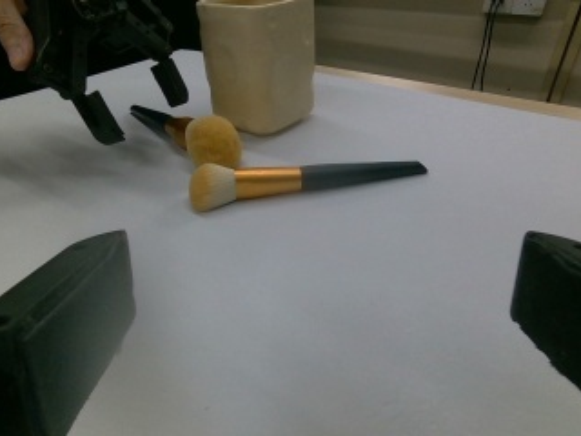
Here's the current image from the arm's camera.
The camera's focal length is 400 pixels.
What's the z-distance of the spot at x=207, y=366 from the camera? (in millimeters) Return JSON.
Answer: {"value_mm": 172}
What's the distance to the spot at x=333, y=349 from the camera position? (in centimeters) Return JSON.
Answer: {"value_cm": 17.5}
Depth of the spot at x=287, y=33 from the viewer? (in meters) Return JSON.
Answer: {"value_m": 0.320}
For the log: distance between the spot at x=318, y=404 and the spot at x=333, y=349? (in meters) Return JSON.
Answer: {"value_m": 0.026}
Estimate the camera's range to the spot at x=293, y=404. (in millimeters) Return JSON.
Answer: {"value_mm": 156}
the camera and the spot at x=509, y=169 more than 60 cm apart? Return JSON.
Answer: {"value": false}
